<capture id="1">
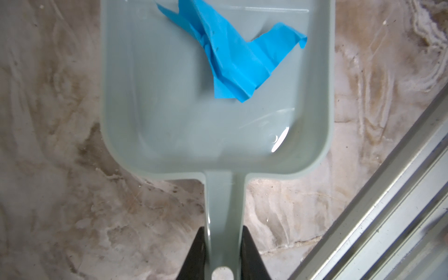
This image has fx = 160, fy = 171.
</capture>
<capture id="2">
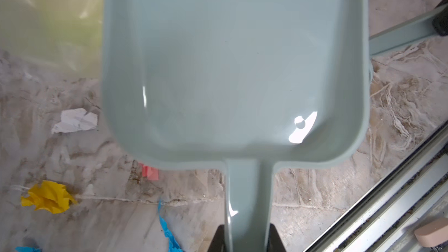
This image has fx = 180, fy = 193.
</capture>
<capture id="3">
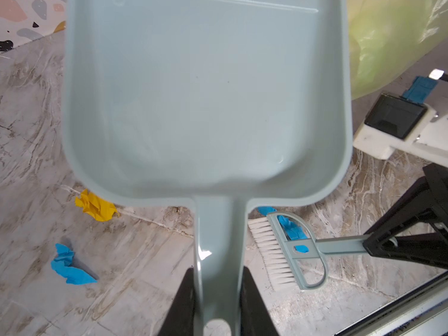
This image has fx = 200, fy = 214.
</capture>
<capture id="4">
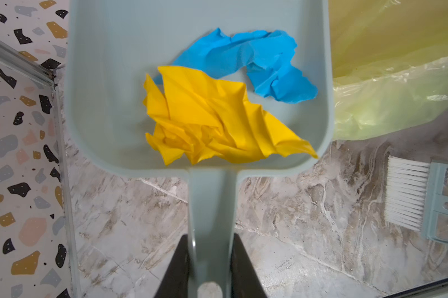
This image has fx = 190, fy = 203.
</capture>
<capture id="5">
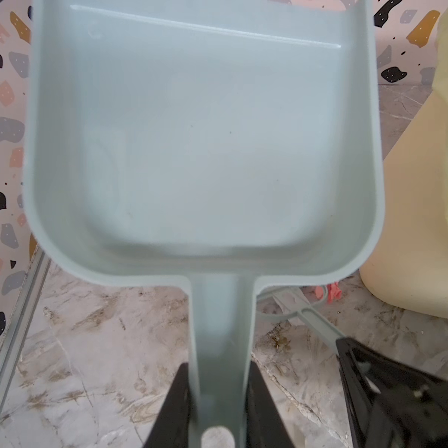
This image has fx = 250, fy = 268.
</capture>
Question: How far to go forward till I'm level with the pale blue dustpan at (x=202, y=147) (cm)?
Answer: 5.1

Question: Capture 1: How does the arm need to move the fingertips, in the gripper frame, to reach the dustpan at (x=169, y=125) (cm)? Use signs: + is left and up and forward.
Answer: (3.2, 5.4, 3.5)

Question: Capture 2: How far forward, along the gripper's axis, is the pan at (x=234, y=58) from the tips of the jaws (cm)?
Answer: 4.6

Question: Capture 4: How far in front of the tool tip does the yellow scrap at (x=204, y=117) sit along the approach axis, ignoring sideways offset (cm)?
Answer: 4.1

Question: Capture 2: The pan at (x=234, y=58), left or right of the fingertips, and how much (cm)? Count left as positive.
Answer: 0.4

